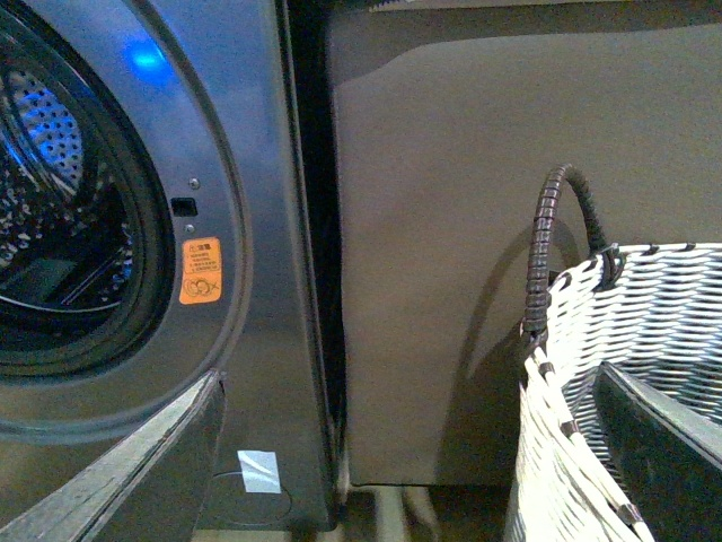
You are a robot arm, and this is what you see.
### Say whether the arm needs to shift left or right to align with the white woven basket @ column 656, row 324.
It's right for the white woven basket.

### Forward gap along the gripper's axis between gripper tips and the white woven basket (mm)?
Close to 254 millimetres.

